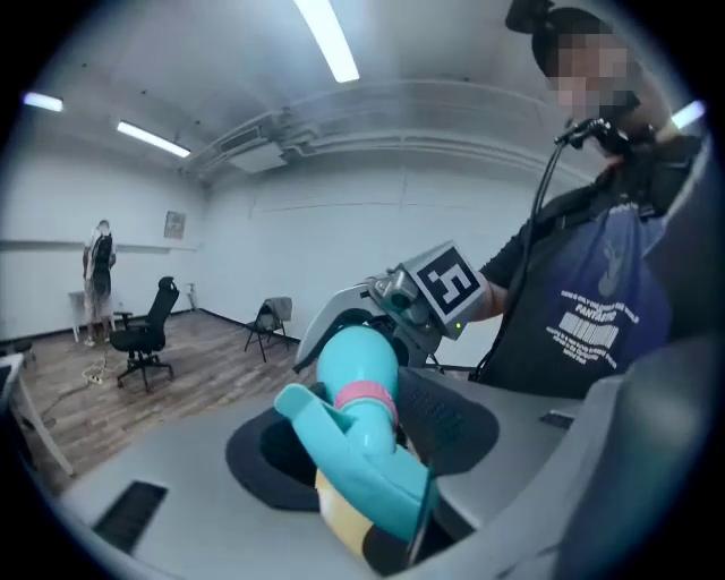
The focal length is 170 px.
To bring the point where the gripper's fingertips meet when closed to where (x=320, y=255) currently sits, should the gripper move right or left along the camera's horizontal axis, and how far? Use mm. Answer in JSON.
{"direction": "left", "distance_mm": 696}

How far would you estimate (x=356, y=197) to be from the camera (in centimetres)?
243.9

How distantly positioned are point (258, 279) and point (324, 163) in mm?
2408

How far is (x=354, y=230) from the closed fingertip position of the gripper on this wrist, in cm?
253.5

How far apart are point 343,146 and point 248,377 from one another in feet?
10.72

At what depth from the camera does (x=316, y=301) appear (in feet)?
8.84

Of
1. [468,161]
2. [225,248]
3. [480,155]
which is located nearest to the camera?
[480,155]

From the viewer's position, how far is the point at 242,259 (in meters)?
3.04

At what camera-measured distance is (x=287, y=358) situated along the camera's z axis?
2.27m

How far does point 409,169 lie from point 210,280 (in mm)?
4863

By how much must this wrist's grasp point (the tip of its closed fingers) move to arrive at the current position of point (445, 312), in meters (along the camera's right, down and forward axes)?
(0.076, -0.027, 0.054)

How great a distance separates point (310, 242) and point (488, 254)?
8.786 ft

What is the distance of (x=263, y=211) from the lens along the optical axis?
2.87 meters

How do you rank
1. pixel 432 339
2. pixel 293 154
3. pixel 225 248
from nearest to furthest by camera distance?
pixel 432 339
pixel 293 154
pixel 225 248

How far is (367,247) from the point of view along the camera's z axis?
2452 millimetres

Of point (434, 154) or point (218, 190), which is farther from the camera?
point (218, 190)

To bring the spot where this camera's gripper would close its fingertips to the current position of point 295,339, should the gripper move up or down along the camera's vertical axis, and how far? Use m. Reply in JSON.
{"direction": "down", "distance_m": 0.892}

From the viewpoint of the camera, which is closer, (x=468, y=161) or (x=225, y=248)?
(x=468, y=161)

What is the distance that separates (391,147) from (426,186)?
2.397 feet

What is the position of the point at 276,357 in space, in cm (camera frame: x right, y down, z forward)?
(-127.1, 105.1, 225.1)

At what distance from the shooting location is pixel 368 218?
241.9 cm

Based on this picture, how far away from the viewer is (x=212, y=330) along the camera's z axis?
8.838 feet

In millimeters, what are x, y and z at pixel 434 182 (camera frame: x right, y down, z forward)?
(1024, -1495, 2156)

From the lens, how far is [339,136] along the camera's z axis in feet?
6.14

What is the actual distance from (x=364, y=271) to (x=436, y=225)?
3.993 feet

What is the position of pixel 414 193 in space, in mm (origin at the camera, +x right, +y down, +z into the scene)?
(726, -1342, 2240)

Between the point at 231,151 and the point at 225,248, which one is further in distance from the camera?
the point at 225,248
